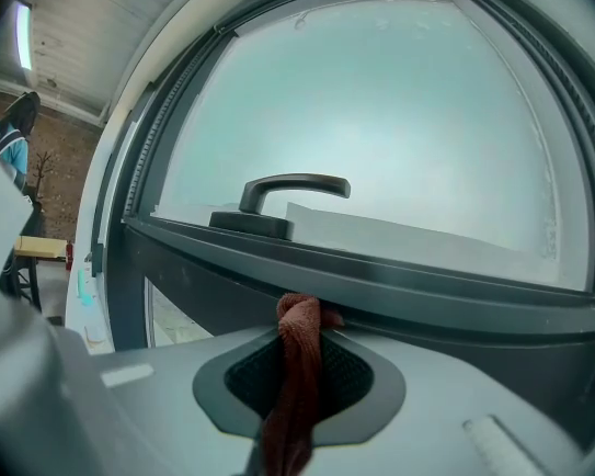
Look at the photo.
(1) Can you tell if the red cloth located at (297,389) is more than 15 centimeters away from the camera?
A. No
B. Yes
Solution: A
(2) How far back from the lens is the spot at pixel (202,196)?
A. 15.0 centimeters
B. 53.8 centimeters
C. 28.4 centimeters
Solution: C
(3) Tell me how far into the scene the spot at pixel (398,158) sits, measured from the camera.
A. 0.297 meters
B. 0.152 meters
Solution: B
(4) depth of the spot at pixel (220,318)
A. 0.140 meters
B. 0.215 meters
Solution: A
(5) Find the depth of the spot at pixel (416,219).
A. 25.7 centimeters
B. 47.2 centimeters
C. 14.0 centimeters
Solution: C
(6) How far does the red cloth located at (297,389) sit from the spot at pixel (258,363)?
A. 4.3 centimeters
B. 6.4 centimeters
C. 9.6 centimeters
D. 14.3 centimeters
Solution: A
